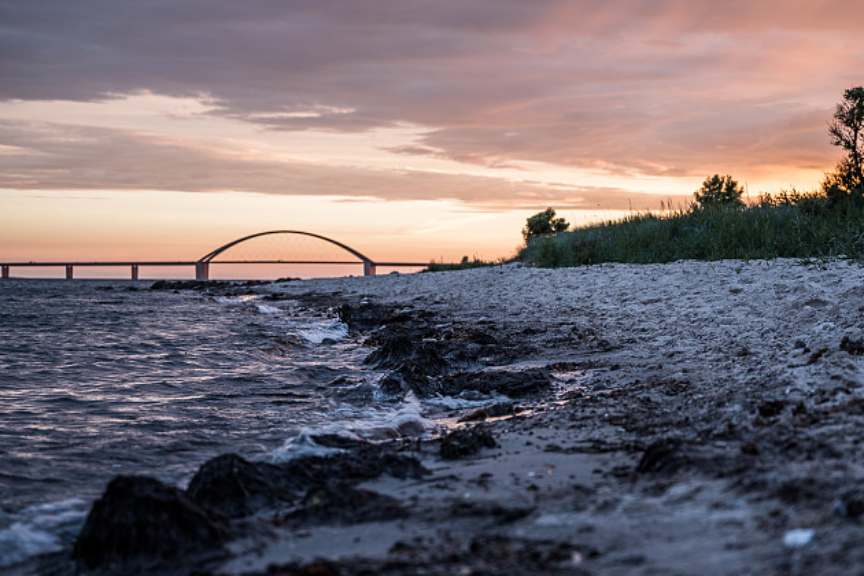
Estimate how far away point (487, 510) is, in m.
3.502
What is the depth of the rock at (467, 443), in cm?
480.9
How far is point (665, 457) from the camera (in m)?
3.855
